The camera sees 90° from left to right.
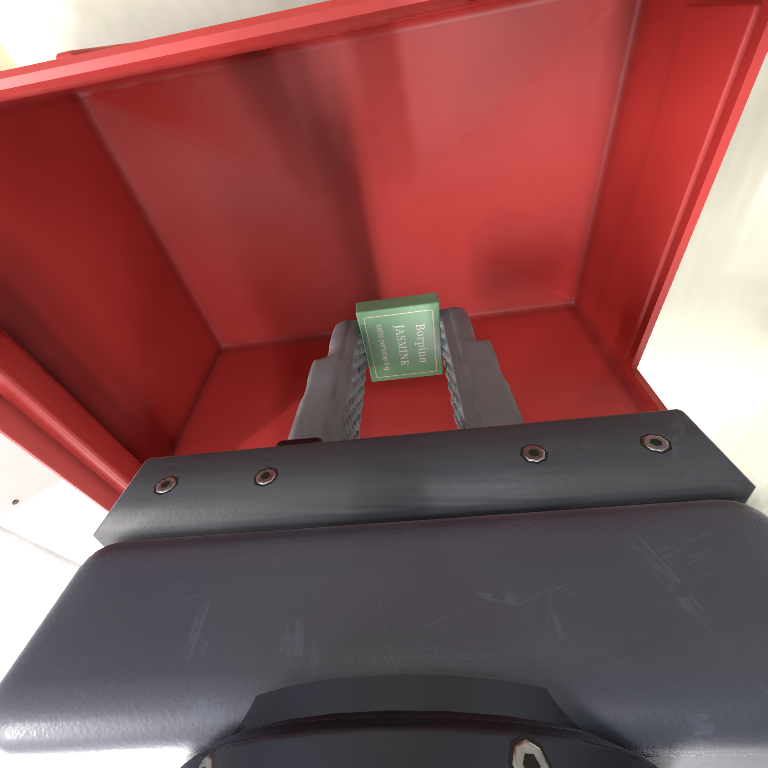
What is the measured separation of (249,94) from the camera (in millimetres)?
159

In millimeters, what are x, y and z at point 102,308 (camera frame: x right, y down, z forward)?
(-119, -32, 162)

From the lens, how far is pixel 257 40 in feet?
0.190

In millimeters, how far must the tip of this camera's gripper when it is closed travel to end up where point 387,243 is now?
68

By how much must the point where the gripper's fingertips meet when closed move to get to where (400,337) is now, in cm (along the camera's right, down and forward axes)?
(-0.1, 0.2, -0.6)

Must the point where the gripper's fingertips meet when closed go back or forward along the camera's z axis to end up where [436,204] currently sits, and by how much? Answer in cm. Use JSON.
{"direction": "forward", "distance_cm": 2.8}

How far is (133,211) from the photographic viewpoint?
186 millimetres

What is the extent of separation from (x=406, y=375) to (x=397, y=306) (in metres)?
0.036

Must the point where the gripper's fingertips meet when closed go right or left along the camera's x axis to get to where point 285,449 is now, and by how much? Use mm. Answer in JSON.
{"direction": "left", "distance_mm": 28}

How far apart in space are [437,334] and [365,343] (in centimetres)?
2.9

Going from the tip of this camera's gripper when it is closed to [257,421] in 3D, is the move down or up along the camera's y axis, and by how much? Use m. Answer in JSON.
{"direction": "down", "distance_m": 0.040}

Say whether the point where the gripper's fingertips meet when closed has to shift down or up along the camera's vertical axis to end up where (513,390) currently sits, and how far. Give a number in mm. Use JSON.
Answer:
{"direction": "down", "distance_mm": 24}

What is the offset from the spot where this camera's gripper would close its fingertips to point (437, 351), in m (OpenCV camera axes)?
(0.015, 0.007, -0.001)

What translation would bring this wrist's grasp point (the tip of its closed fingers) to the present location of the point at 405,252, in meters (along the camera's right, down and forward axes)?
(0.004, -0.050, 0.045)

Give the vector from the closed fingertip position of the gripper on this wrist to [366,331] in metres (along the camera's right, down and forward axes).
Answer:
(-0.014, 0.000, -0.009)

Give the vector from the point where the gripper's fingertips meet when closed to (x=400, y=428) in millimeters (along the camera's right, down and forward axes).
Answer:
(0, 42, 23)

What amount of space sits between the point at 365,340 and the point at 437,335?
0.029 m

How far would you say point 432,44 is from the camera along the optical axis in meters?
0.149

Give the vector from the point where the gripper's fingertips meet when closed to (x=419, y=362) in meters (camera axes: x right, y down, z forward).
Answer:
(0.008, 0.011, 0.003)

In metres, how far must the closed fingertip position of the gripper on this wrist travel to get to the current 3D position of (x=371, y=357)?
0.016
